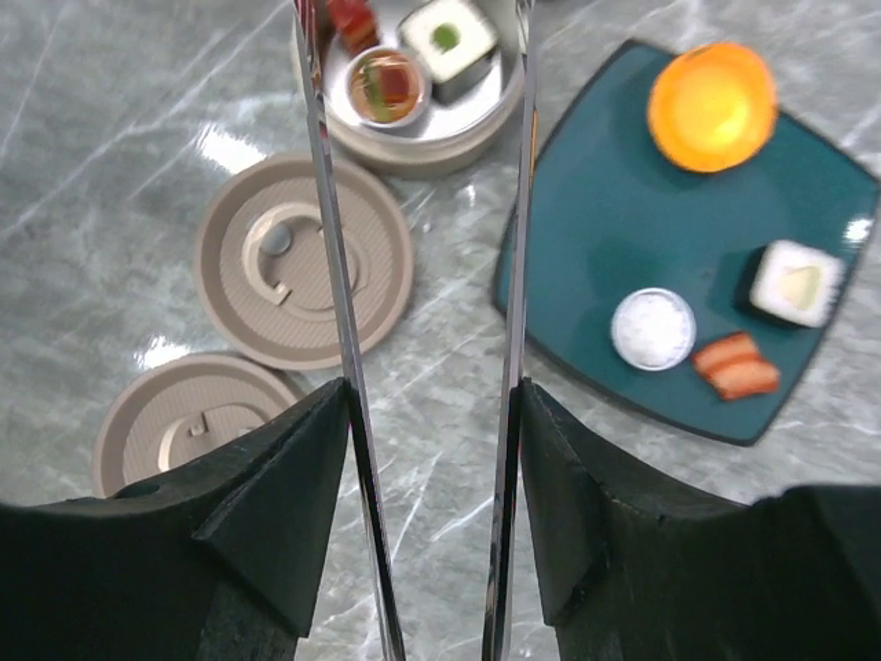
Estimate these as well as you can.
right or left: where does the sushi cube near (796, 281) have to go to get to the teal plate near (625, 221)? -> left
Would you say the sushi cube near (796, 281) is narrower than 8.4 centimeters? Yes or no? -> yes
